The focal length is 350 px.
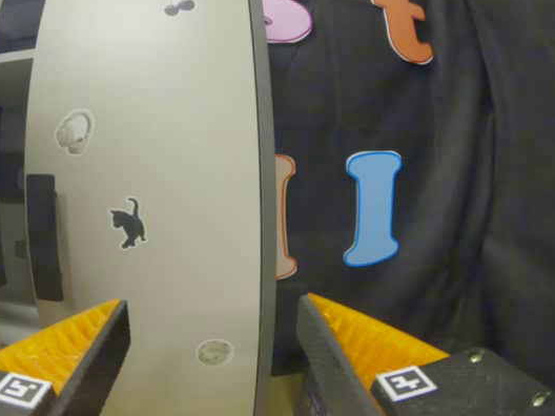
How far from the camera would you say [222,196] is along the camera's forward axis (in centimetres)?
34.9

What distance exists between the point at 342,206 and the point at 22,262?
2.433 feet

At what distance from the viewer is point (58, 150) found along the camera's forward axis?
305 millimetres

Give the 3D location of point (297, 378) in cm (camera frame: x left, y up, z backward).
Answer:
(-6.6, -43.8, -67.8)

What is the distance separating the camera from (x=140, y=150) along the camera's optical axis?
0.325m

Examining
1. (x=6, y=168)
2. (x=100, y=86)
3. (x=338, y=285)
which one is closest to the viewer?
(x=100, y=86)

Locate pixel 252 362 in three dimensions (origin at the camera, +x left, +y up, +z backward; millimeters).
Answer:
(20, -219, -379)

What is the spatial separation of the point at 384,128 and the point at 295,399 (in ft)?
2.466

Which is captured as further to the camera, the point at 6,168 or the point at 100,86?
the point at 6,168

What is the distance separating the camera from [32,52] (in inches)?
12.19

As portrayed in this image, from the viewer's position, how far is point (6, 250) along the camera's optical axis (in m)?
0.557

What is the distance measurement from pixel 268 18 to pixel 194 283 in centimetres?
67.2

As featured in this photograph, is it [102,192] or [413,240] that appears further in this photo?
[413,240]

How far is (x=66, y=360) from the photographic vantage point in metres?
0.087

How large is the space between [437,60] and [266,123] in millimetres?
747

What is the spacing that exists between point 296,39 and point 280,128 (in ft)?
0.814

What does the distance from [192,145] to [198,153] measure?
0.038ft

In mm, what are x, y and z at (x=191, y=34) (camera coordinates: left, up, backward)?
(90, 221, -324)

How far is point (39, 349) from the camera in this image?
0.088 meters

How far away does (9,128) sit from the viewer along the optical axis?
527 mm

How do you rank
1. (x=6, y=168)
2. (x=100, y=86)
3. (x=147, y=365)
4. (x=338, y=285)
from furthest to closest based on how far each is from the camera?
(x=338, y=285) > (x=6, y=168) > (x=147, y=365) > (x=100, y=86)

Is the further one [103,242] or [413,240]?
[413,240]

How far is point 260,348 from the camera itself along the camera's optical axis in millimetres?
379
